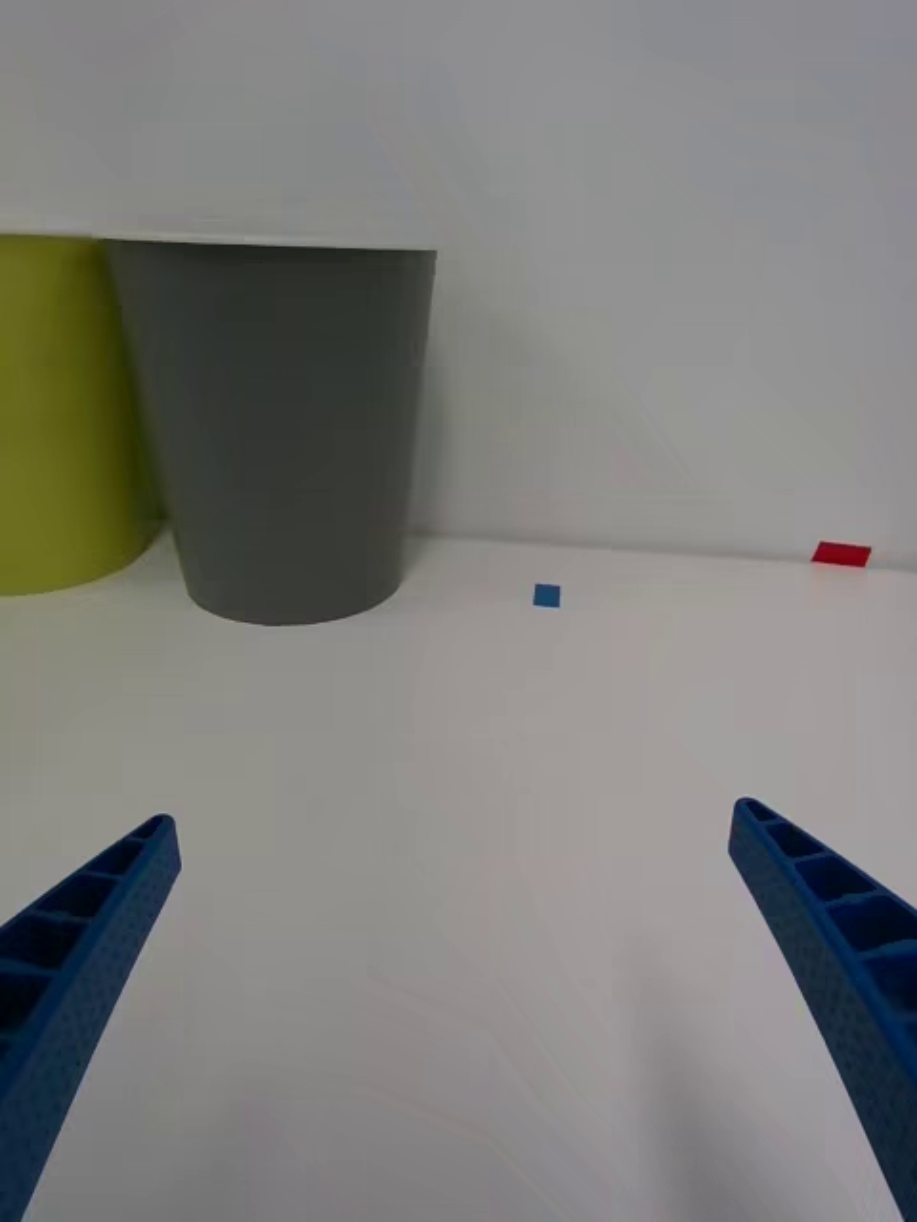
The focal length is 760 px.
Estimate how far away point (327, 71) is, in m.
0.50
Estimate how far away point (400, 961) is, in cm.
26.7
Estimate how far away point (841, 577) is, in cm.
61.0
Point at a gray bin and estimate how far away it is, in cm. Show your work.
Pixel: (281, 422)
Opposite edges: (258, 621), (271, 247)
Span in pixels = sqrt((271 - 258)^2 + (621 - 247)^2) = 374 px
True span: about 22.4 cm
Depth = focal length * true span / span in pixels = 760 * 22.4 / 374 = 45.5 cm
